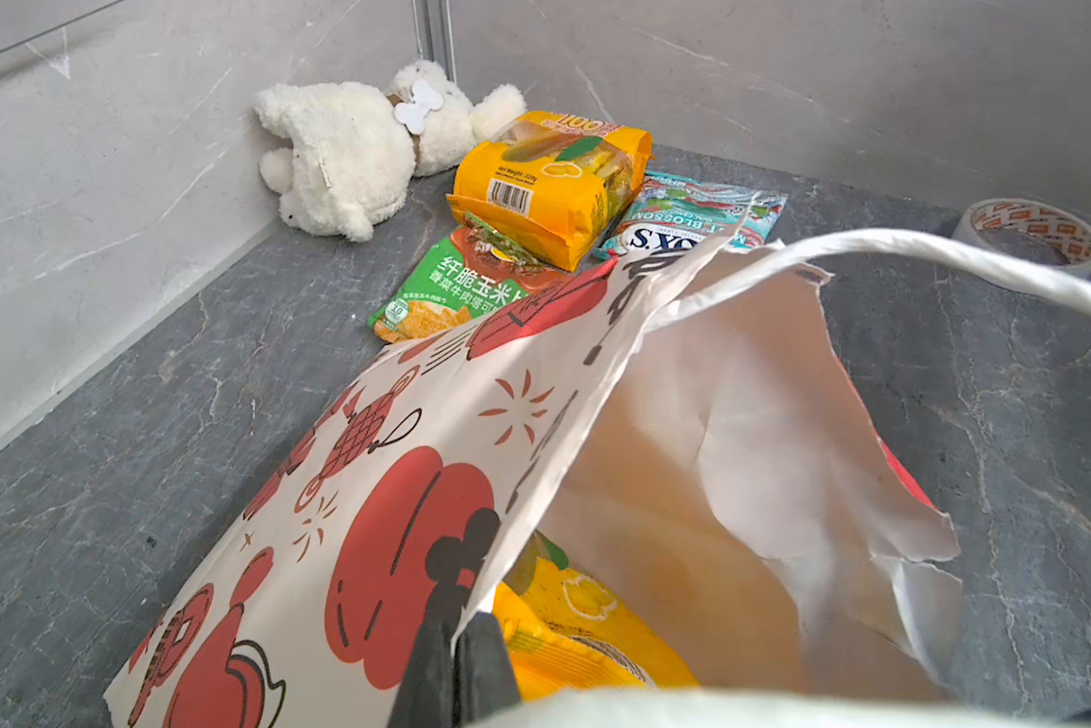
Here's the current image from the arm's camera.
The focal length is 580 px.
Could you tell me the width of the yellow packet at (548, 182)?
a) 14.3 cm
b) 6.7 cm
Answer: a
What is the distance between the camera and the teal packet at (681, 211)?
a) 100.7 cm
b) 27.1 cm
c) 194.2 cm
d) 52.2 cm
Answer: d
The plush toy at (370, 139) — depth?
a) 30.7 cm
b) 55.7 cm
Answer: b
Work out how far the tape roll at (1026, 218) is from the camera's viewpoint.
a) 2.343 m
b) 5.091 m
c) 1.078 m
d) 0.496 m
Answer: d
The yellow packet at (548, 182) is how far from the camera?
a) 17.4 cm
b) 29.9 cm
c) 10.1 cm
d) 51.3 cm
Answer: d
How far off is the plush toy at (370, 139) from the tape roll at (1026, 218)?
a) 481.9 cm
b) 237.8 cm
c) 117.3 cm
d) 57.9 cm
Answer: d
